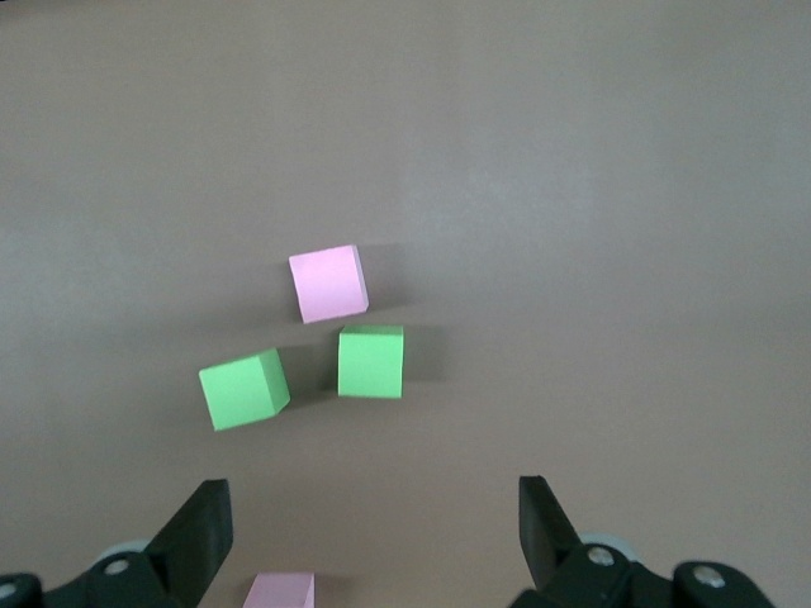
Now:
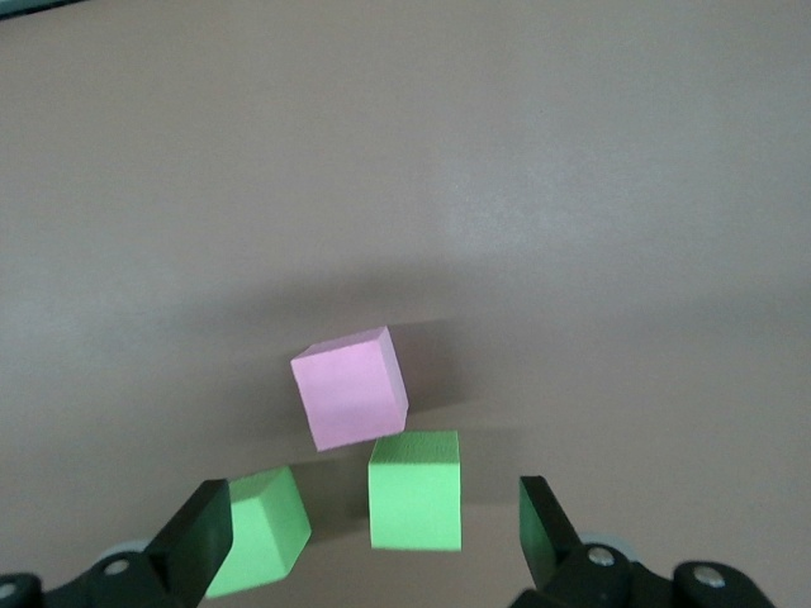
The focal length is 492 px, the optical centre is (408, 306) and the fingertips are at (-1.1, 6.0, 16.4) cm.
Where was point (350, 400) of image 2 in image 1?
[329, 288]
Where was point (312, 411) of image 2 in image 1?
[302, 293]
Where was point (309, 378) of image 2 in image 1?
[301, 269]
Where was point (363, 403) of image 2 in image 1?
[338, 290]
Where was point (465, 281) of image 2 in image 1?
[415, 217]
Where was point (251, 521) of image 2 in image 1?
[252, 372]
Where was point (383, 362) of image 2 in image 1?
[354, 263]
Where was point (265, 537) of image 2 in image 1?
[261, 386]
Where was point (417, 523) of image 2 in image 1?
[371, 378]
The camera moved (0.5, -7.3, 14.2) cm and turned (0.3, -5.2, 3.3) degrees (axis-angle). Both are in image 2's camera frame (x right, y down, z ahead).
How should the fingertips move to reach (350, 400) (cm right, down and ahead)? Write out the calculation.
Same point in image 1: (329, 288)
Lens distortion: small
Corrected for the turn = (329, 288) rotated by (-0.3, 5.2, -3.3) degrees = (373, 294)
Disparity in y = 294 - 400 = -106 px
Pixels from centre = 294 - 306 = -12 px
Depth = (focal length * move down - pixels from centre * move ahead) / disparity = (492 * (-7.3) - (-12) * 14.2) / (-106) = (-3591.6 - (-170.4)) / (-106) = -3421.2 / (-106) = 32.3 cm
Right of the camera = (x - centre x) * depth / focal length = (350 - 408) * 32.3 / 492 = -3.8 cm
Down from the camera = (y - centre y) * depth / focal length = (400 - 306) * 32.3 / 492 = 6.2 cm
From the fingertips = (right, down, depth) - fingertips = (-3.8, 6.2, 32.3) - (-1.1, 6.0, 16.4) = (-2.7, 0.2, 15.9) cm
Would the fingertips close on that exact spot? no
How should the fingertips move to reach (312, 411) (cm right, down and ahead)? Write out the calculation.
Same point in image 1: (302, 293)
Lens distortion: small
Corrected for the turn = (302, 293) rotated by (-0.3, 5.2, -3.3) degrees = (347, 301)
Disparity in y = 301 - 411 = -110 px
Pixels from centre = 301 - 306 = -5 px
Depth = (focal length * move down - pixels from centre * move ahead) / disparity = (492 * (-7.3) - (-5) * 14.2) / (-110) = (-3591.6 - (-71)) / (-110) = -3520.6 / (-110) = 32.0 cm
Right of the camera = (x - centre x) * depth / focal length = (312 - 408) * 32.0 / 492 = -6.2 cm
Down from the camera = (y - centre y) * depth / focal length = (411 - 306) * 32.0 / 492 = 6.8 cm
From the fingertips = (right, down, depth) - fingertips = (-6.2, 6.8, 32.0) - (-1.1, 6.0, 16.4) = (-5.1, 0.8, 15.6) cm
Would the fingertips close on that exact spot? no
